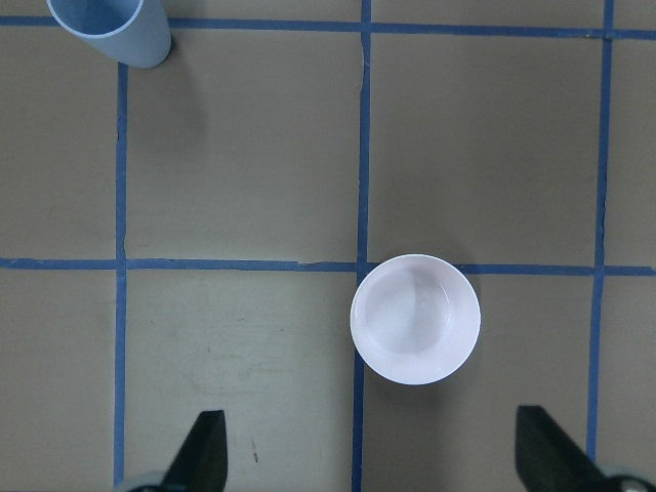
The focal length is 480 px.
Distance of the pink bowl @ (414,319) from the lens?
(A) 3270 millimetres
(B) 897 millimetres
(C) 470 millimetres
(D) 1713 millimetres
C

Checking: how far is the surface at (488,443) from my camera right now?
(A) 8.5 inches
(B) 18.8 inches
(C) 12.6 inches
B

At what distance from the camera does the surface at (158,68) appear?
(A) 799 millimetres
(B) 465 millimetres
B

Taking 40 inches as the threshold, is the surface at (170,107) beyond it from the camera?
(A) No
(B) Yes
A

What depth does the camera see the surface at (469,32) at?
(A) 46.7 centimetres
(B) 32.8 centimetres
A

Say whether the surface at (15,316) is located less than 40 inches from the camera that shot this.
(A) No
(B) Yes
B

